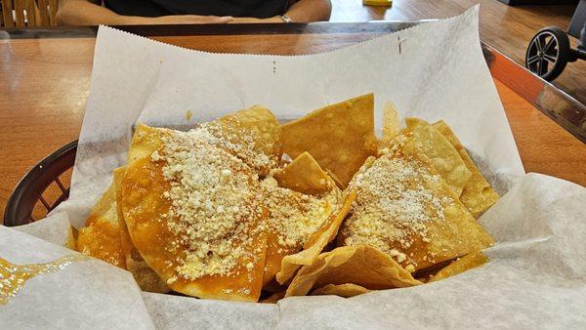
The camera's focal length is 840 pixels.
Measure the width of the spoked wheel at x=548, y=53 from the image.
Maybe 26.0 centimeters.
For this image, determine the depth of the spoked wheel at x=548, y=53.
The spoked wheel at x=548, y=53 sits about 425.2 centimeters away.
